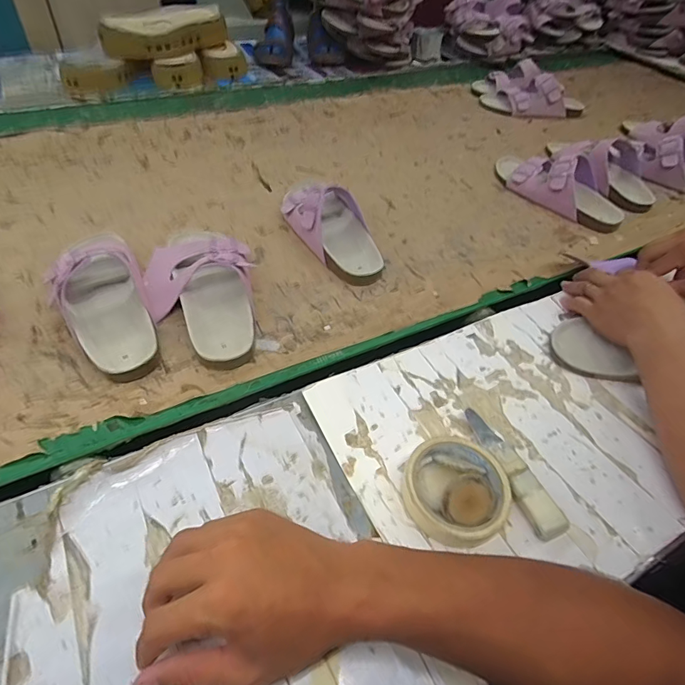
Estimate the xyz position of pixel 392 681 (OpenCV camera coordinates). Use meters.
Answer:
(0.035, 0.238, 0.313)

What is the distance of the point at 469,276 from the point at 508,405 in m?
0.214

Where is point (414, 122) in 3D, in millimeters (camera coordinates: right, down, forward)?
(155, -477, 969)

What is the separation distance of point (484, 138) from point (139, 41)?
2.491 ft

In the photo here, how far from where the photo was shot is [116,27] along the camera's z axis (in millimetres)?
937

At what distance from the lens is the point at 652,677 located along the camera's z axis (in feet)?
0.887

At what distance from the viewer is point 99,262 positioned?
56.2cm

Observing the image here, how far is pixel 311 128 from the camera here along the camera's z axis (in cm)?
89.2

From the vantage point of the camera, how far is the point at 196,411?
451 mm

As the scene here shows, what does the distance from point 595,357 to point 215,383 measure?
44.6 cm

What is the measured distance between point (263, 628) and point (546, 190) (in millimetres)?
758

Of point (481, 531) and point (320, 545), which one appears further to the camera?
point (481, 531)

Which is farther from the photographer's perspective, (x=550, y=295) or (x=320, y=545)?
(x=550, y=295)

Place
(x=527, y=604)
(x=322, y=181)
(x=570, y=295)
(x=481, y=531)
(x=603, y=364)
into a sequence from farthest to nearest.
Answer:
(x=322, y=181) > (x=570, y=295) > (x=603, y=364) > (x=481, y=531) > (x=527, y=604)

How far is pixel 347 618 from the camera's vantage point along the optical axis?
10.98 inches

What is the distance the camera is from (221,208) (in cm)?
68.3

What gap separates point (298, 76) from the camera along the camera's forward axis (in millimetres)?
1100

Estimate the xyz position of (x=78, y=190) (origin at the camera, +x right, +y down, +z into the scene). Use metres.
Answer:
(-0.398, -0.230, 0.674)

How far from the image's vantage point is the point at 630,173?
84.4 cm

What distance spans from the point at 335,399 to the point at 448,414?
12.0 cm

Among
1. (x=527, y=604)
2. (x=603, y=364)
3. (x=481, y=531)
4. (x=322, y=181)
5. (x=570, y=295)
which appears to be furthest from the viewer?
(x=322, y=181)

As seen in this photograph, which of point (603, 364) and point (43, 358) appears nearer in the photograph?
point (43, 358)

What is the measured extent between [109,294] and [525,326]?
0.506 metres
